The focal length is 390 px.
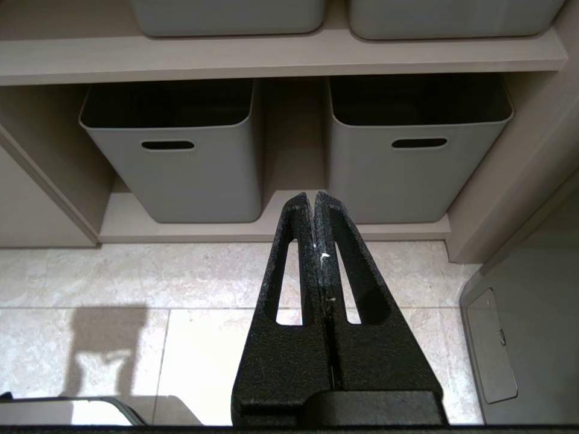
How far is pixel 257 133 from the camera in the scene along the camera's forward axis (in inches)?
25.33

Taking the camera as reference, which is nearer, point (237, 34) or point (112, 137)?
point (237, 34)

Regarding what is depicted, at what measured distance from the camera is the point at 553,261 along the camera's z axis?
471 mm

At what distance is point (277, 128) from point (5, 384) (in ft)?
2.455

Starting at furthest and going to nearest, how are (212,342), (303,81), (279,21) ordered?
(303,81) → (212,342) → (279,21)

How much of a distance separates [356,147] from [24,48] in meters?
0.453

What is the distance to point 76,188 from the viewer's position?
71.3 cm

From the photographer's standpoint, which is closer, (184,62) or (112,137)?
(184,62)

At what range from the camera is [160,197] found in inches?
28.06

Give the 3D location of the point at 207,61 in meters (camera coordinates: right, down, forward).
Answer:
(-0.097, -0.183, 0.457)

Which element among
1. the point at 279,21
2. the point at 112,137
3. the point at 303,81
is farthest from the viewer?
the point at 303,81

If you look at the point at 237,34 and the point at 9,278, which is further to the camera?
the point at 9,278

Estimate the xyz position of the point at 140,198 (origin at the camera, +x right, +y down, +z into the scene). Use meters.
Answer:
(-0.278, -0.036, 0.722)

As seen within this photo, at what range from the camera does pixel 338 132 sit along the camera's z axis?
560 millimetres

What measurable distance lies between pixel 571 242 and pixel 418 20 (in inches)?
11.78

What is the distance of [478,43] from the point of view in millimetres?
455

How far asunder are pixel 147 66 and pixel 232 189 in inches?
10.86

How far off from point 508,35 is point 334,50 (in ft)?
0.649

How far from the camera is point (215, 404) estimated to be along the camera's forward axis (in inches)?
26.38

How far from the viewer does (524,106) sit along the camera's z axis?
0.519 metres

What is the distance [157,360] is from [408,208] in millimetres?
539

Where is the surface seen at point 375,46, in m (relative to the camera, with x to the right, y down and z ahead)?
(0.100, -0.199, 0.457)

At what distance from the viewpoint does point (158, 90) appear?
81.3 centimetres
